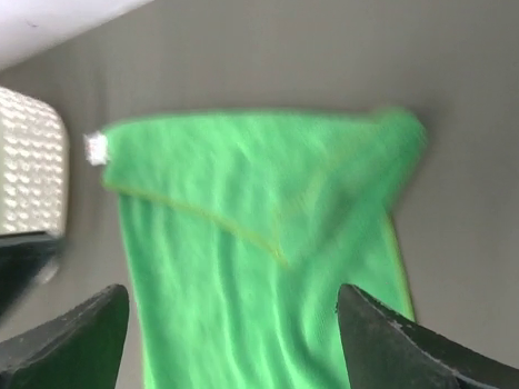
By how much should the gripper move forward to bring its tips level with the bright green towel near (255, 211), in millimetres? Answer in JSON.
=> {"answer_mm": 124}
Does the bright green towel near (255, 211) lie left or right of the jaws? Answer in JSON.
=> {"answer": "right"}
